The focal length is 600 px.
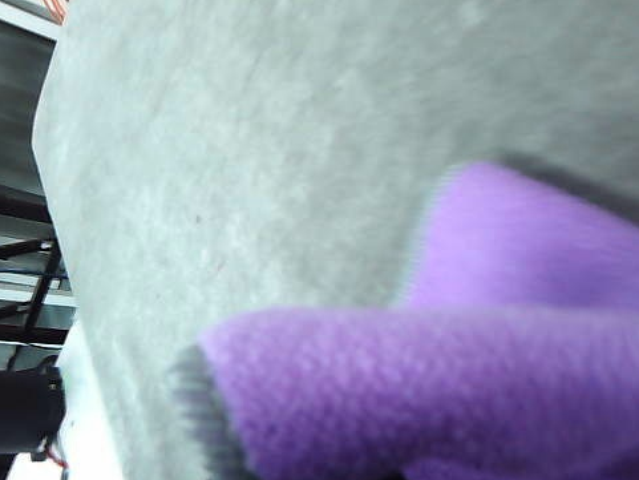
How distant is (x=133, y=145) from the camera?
42.6cm

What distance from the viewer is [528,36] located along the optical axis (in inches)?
7.15

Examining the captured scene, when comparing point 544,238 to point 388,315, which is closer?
point 388,315

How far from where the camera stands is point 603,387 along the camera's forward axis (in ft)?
0.318

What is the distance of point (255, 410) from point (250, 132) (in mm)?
235

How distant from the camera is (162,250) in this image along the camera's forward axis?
355mm

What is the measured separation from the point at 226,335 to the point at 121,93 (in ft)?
1.384

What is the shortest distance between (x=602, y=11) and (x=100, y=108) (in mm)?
427

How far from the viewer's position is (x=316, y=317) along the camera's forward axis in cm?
9.3

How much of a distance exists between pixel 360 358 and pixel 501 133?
11.8 centimetres

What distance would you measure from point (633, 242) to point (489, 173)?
4.1cm

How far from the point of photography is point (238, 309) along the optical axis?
10.94 inches

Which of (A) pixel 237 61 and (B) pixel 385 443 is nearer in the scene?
(B) pixel 385 443

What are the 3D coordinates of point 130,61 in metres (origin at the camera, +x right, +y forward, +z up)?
(-0.143, 0.460, 0.134)

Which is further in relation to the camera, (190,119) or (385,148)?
(190,119)

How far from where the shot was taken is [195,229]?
326 mm

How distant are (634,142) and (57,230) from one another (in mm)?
499

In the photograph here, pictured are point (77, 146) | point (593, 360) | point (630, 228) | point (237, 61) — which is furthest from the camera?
point (77, 146)

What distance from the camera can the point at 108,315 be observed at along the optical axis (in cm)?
40.6

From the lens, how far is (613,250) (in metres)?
0.130

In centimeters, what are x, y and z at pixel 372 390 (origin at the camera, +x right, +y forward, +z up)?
(0.7, 8.4, -2.1)

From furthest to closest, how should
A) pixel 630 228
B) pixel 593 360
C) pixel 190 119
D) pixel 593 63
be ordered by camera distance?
pixel 190 119
pixel 593 63
pixel 630 228
pixel 593 360

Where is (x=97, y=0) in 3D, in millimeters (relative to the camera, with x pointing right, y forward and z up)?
(-205, 565, 221)
